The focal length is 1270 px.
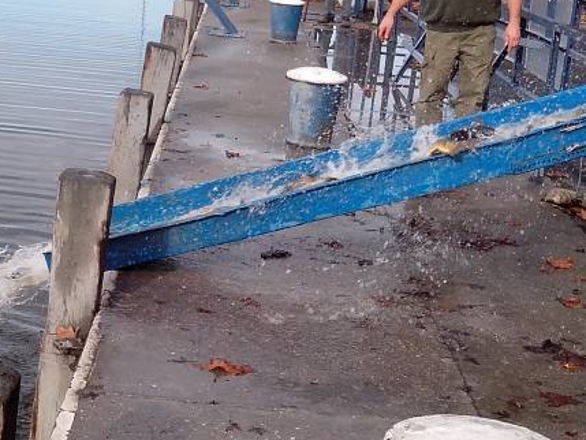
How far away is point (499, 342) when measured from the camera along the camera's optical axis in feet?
23.5

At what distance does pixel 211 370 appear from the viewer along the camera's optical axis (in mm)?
6322

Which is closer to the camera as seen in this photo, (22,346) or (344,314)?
(344,314)

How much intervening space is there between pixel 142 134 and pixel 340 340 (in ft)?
7.84

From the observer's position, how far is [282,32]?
2038 centimetres

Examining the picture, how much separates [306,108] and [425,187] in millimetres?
4885

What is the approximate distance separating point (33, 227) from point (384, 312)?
558 cm

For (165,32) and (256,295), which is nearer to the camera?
(256,295)

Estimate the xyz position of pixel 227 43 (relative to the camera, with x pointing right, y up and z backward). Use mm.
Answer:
(-1030, 2763, -19918)

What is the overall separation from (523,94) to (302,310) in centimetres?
888

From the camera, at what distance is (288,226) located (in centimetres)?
732

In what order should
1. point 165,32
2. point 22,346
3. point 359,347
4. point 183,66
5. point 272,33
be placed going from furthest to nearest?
point 272,33 → point 183,66 → point 165,32 → point 22,346 → point 359,347

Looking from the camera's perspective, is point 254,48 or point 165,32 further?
point 254,48

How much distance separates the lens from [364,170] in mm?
7078

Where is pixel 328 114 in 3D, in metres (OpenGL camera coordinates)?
(0.32, 0.98, -11.87)

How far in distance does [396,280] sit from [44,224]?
5178 millimetres

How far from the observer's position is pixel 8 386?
391cm

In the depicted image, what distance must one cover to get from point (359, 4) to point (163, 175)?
50.0 feet

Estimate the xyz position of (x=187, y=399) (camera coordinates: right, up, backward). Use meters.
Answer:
(-0.49, -0.84, -5.92)

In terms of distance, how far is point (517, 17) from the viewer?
10111 millimetres

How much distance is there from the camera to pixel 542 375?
6.71 meters

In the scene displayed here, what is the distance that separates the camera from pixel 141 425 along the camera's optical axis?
556 centimetres

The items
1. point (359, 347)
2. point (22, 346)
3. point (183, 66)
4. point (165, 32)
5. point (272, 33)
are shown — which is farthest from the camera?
point (272, 33)
